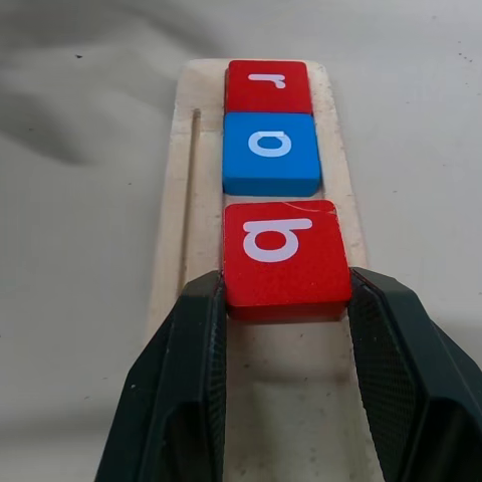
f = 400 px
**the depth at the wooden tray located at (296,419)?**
9.5 cm.

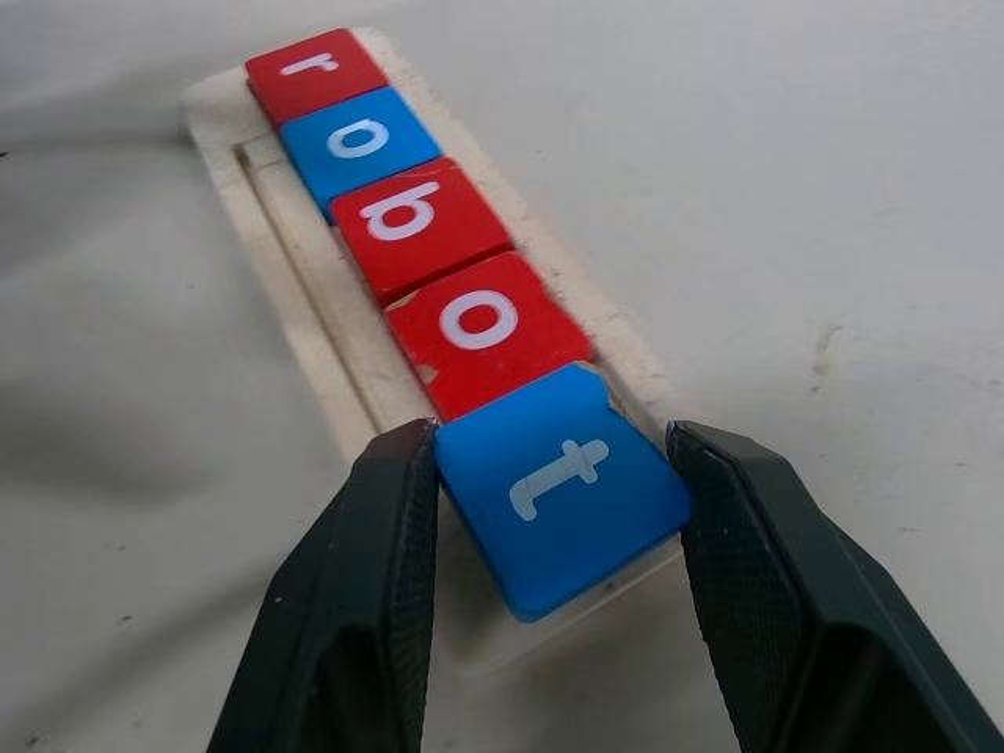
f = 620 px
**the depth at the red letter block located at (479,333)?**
12.0 cm.

